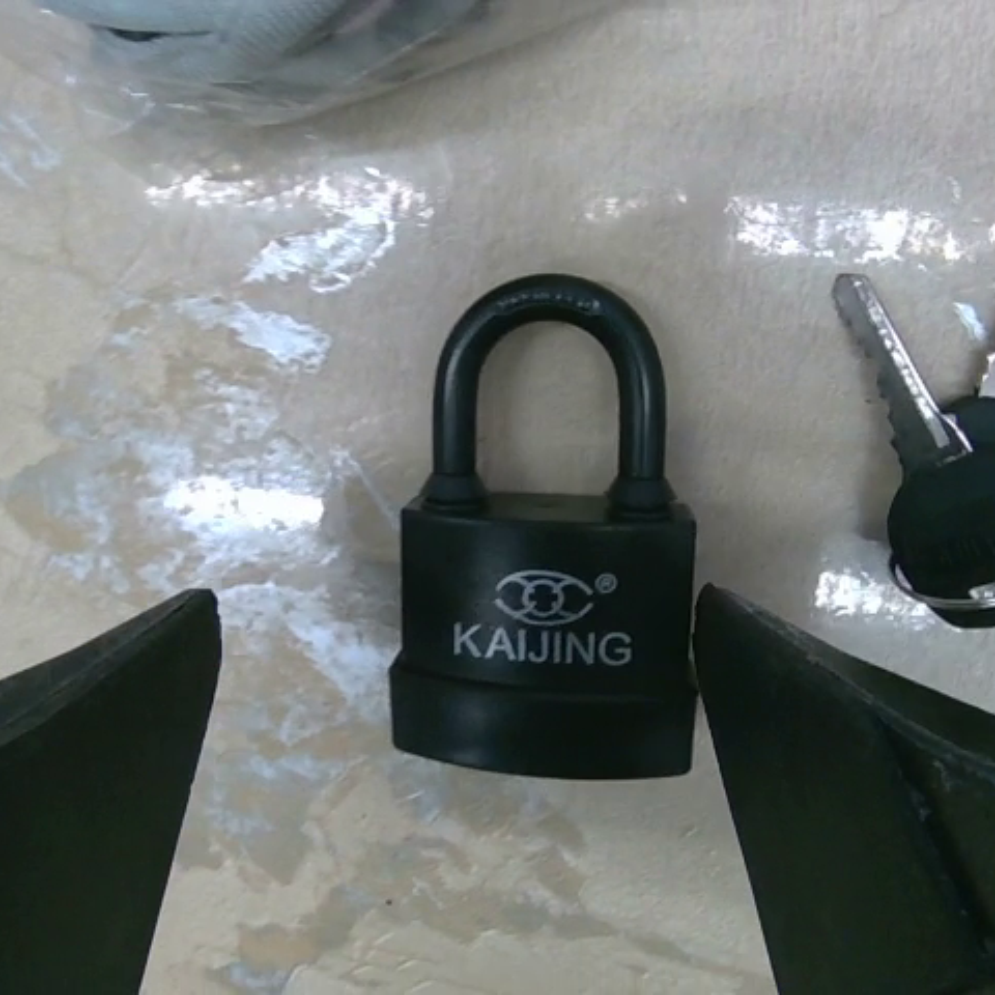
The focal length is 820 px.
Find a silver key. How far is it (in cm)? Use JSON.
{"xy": [927, 436], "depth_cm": 13.7}
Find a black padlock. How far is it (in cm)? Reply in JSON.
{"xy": [550, 602], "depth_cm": 14.1}
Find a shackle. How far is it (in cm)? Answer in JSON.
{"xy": [577, 301], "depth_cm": 13.9}
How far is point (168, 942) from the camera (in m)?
0.22
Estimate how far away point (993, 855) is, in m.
0.07
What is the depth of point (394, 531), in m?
0.17
